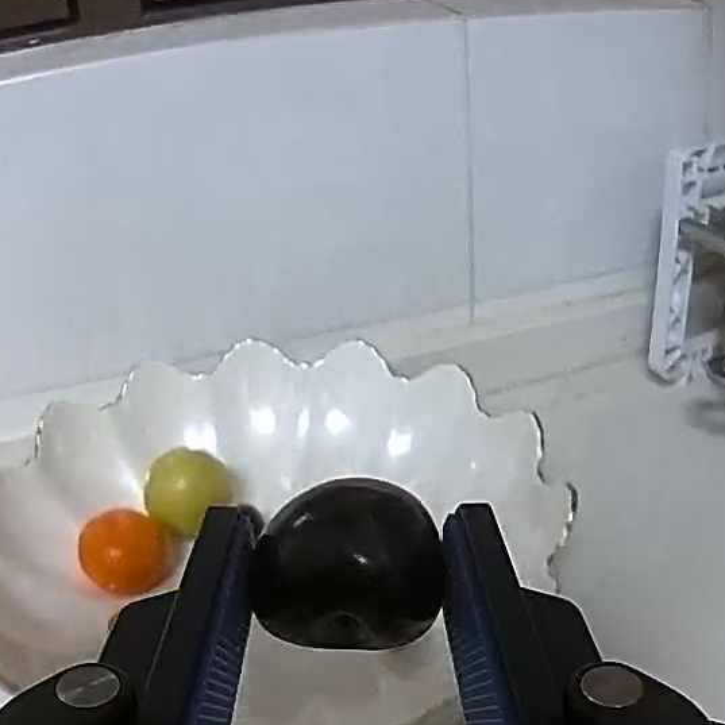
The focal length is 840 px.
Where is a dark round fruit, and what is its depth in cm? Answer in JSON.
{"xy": [346, 569], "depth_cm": 11.4}
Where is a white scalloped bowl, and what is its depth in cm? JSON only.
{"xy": [285, 428], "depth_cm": 48.0}
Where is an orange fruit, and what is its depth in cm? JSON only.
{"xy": [120, 544], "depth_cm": 38.7}
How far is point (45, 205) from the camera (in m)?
0.437
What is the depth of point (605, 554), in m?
0.411
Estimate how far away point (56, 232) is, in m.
0.445
